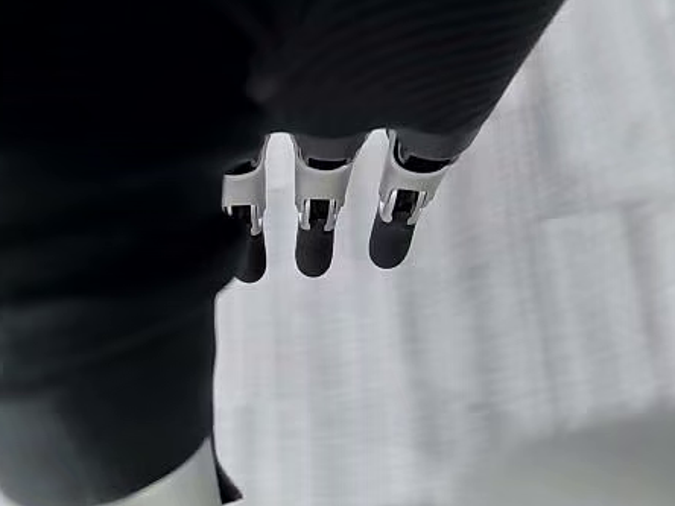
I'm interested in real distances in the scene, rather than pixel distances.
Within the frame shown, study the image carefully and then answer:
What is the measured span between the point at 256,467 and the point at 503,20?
0.65m

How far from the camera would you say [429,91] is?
0.282 ft

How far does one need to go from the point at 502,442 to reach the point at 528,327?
0.443 feet

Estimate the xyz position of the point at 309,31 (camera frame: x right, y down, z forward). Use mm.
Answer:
(-4, -30, 67)

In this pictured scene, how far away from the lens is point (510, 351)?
0.55 metres

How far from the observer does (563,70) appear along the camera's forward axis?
623 mm

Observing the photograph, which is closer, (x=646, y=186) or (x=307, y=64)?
(x=307, y=64)

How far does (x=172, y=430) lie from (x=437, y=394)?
54.0 cm

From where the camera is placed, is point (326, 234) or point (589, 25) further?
point (589, 25)

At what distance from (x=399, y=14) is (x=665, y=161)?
1.968ft

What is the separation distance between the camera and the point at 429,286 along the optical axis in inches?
23.68

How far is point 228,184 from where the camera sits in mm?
119

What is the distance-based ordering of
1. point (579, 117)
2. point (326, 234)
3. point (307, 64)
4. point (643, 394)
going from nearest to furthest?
1. point (307, 64)
2. point (326, 234)
3. point (643, 394)
4. point (579, 117)

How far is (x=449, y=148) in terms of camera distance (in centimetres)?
11.5

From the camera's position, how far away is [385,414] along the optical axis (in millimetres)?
574

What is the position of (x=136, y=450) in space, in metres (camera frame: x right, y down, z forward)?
(-0.028, 0.027, 0.059)

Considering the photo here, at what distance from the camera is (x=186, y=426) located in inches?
2.54

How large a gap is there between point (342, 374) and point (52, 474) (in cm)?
57.0

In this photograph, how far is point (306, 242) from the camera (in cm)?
17.3

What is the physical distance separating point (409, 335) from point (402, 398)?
0.08 metres

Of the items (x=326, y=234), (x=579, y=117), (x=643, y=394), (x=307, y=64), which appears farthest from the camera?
(x=579, y=117)

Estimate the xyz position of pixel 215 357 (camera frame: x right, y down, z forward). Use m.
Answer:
(-0.020, 0.018, 0.074)

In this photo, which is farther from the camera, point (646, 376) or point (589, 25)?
point (589, 25)
